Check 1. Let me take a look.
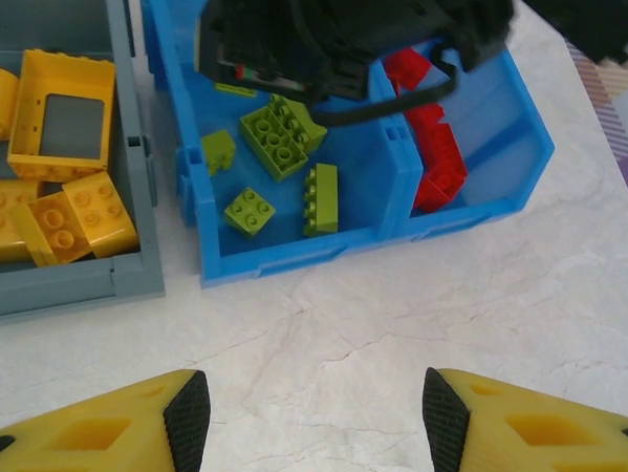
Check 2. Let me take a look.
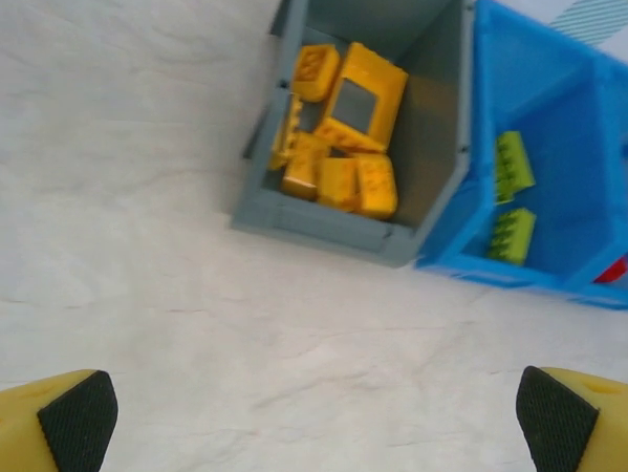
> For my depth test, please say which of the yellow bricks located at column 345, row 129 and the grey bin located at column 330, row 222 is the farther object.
The yellow bricks
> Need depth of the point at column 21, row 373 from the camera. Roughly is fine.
27 cm
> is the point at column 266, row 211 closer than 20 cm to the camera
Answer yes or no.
No
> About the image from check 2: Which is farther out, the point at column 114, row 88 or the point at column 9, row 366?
The point at column 114, row 88
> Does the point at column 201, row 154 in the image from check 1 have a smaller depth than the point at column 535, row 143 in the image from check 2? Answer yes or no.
Yes
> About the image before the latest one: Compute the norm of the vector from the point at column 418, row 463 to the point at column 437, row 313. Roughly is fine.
13 cm
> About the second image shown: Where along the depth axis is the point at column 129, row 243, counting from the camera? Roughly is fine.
32 cm
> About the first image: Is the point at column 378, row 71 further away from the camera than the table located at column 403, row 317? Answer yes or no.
No
